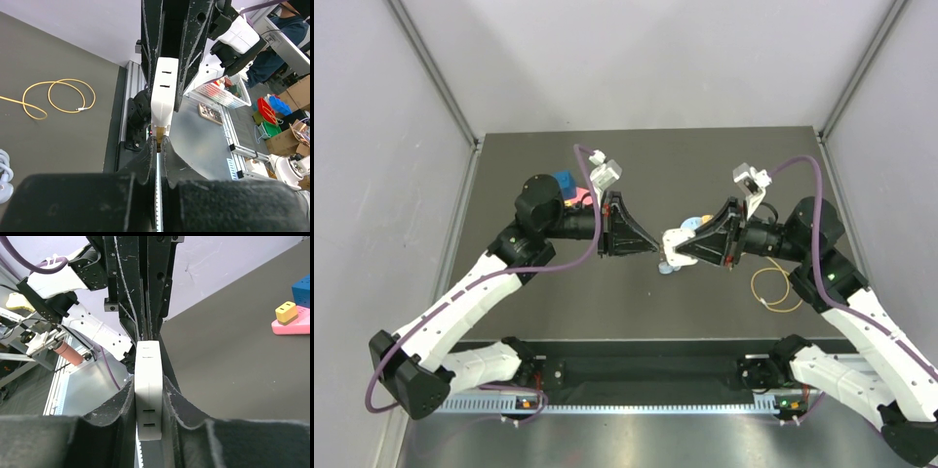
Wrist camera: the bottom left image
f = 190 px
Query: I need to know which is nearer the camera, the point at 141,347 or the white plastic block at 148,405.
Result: white plastic block at 148,405
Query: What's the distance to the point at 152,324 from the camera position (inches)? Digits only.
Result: 7.3
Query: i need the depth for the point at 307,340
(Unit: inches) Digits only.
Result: 18.4
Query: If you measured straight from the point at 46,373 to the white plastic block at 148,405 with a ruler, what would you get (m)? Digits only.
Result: 2.901
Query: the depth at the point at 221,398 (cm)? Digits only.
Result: 49.1
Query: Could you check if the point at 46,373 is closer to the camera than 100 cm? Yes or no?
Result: No
